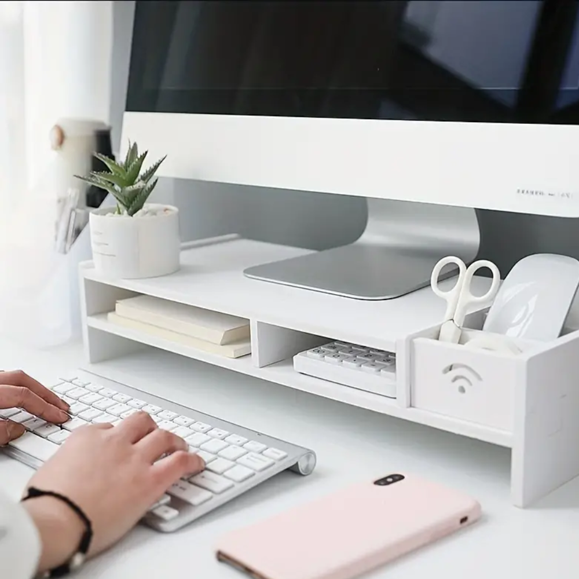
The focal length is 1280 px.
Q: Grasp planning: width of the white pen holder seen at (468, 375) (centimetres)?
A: 8.8 centimetres
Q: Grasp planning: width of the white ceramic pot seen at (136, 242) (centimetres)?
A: 9.5 centimetres
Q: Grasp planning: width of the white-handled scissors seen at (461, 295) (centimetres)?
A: 5.4 centimetres
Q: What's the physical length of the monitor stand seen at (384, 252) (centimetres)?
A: 25.0 centimetres
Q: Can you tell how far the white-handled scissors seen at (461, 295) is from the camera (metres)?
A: 1.135 metres
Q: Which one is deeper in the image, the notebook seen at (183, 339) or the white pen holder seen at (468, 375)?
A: The notebook
